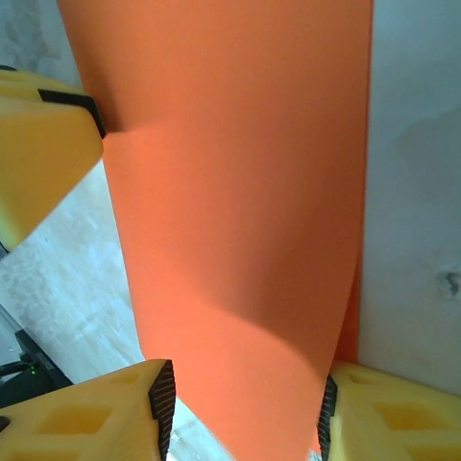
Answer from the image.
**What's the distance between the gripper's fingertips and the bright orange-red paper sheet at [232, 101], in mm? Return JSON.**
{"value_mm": 65}

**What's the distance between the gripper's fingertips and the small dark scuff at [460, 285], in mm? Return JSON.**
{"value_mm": 54}

